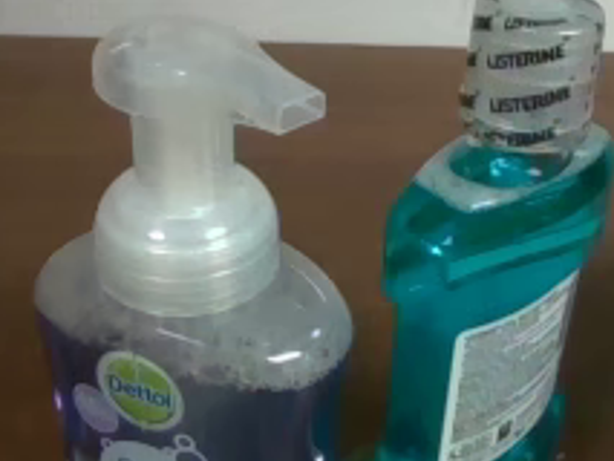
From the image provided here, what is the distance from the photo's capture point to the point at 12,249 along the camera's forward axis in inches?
16.84

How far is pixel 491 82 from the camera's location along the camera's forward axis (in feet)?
0.710

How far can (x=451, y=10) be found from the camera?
2.036 feet

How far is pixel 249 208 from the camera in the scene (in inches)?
8.63

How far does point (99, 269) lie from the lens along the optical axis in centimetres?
23.0

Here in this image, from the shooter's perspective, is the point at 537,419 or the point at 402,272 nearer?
the point at 402,272

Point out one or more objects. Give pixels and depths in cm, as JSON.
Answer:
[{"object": "purple foam soap pump bottle", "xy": [191, 413], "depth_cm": 22.9}, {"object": "teal mouthwash bottle", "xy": [491, 321], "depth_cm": 23.5}]

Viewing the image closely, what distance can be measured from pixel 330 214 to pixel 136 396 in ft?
0.751

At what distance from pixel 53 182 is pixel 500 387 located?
0.289 meters

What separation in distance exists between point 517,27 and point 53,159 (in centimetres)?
33.4

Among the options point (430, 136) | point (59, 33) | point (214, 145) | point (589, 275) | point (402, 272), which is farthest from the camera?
point (59, 33)

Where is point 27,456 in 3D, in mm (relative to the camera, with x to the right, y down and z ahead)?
(-89, 73, 329)

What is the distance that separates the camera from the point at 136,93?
0.654ft

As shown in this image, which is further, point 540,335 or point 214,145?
point 540,335

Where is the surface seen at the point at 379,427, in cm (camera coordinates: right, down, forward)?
(2.7, 7.0, 33.6)

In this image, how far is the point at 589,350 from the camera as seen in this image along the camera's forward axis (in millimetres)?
370

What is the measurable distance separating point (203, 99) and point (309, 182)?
0.922 feet

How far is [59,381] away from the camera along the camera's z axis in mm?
252
